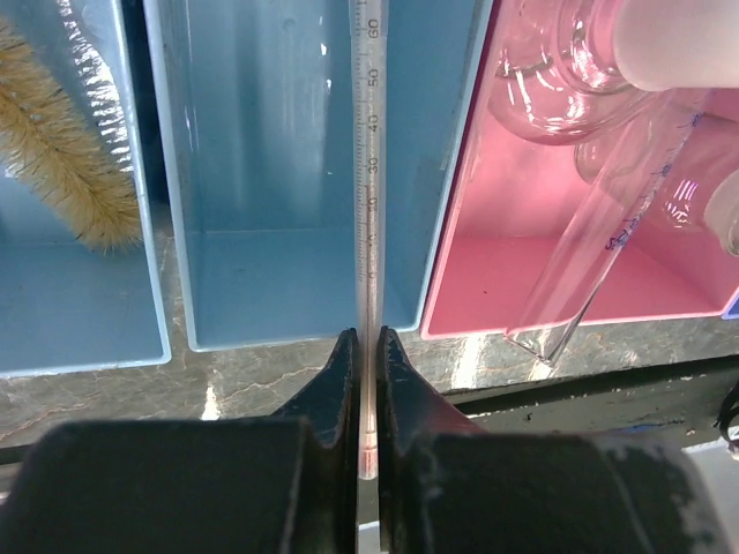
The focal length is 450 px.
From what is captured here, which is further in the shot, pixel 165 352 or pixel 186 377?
pixel 186 377

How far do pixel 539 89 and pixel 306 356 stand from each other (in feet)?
0.58

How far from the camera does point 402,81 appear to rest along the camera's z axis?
0.15 meters

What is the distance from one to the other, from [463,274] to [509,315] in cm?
3.1

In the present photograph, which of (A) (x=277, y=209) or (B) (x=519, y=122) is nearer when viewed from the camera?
(B) (x=519, y=122)

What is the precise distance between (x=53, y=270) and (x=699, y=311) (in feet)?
0.85

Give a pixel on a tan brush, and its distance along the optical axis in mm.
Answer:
(64, 150), 131 mm

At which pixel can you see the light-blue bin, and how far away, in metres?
(266,173), 0.181 metres

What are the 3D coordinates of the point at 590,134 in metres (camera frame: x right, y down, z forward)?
(0.073, -0.049, 0.154)

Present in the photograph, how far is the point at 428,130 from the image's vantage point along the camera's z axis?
5.16 inches

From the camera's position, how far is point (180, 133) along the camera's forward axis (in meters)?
0.12

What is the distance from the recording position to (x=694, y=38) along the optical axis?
3.61 inches

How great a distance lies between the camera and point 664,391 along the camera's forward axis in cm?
38.5

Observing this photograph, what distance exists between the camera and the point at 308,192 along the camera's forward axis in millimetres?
190

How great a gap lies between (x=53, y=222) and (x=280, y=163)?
0.284 ft

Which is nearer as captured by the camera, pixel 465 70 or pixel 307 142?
pixel 465 70

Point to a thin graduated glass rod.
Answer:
(367, 173)

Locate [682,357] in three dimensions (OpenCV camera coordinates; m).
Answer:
(0.248, 0.063, 0.362)

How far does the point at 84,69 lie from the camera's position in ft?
0.47

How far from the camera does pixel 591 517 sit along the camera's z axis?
0.096 ft
